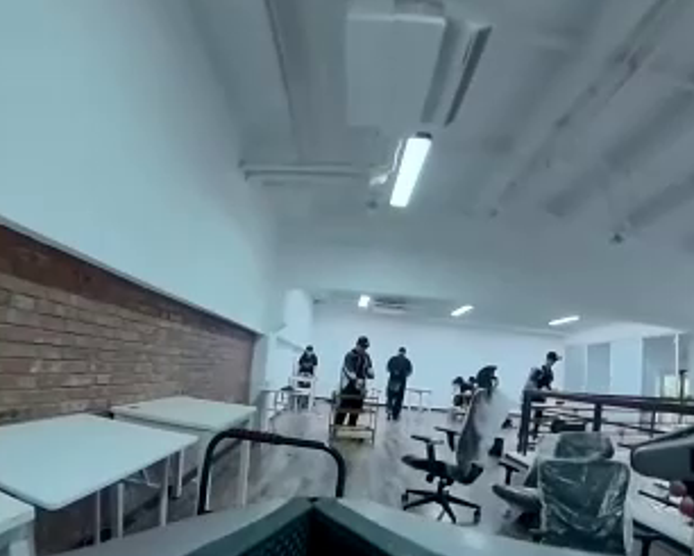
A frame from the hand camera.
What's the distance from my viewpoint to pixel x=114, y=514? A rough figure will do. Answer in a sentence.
That's 1.2m.
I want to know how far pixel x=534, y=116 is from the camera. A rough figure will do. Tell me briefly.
Estimated at 2.9m.
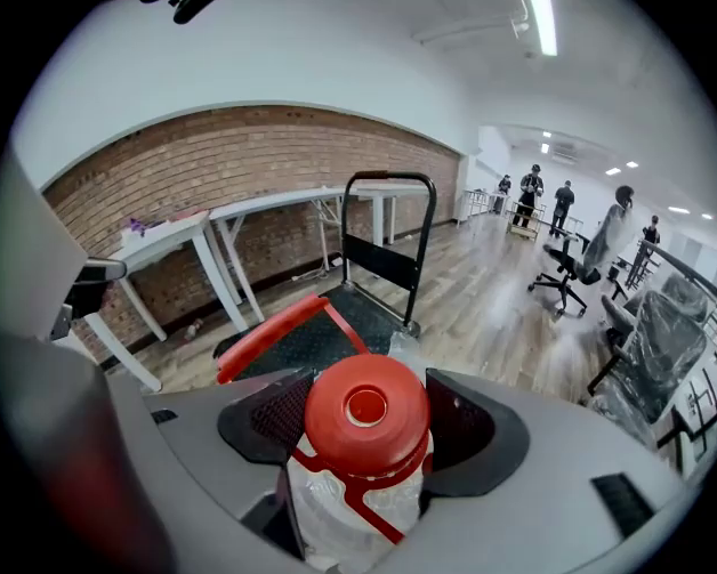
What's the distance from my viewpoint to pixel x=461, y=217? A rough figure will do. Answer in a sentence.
That's 3.0m.
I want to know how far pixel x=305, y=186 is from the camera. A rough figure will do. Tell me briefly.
Estimated at 1.3m.
